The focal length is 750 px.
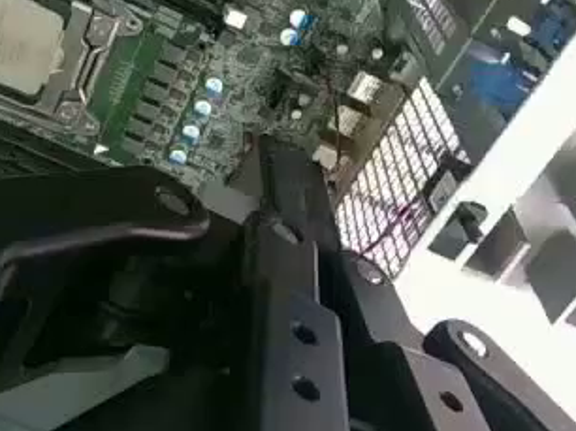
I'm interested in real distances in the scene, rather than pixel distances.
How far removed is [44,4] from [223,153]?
4.29 inches

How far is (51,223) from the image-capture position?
0.316ft

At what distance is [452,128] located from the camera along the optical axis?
250mm

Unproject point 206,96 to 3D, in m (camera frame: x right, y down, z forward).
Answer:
(-0.039, -0.056, 0.352)

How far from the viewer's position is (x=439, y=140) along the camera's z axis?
10.37 inches

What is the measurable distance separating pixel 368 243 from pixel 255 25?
11.8 centimetres

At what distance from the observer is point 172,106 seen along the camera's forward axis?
356mm

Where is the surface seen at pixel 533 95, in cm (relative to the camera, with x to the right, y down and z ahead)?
(6.3, -3.1, 19.7)

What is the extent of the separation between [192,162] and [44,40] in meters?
0.09

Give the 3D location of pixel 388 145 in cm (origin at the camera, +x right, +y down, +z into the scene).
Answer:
(4.1, -2.9, 31.5)

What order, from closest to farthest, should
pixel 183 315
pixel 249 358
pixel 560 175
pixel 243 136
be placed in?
pixel 249 358
pixel 183 315
pixel 243 136
pixel 560 175

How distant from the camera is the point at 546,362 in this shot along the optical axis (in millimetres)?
475

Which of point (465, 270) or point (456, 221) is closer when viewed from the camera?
point (456, 221)

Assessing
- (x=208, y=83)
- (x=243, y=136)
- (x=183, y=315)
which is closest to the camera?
(x=183, y=315)

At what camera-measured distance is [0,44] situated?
0.33m

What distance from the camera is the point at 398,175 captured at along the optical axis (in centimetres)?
28.7

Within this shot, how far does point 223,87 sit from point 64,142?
0.09 m

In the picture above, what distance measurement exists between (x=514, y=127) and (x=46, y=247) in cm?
14.4

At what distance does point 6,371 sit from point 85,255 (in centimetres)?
1.8

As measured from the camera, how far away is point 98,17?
0.33 meters

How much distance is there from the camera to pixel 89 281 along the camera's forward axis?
0.345 feet

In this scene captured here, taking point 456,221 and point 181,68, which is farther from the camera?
point 181,68

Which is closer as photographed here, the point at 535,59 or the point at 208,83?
the point at 535,59
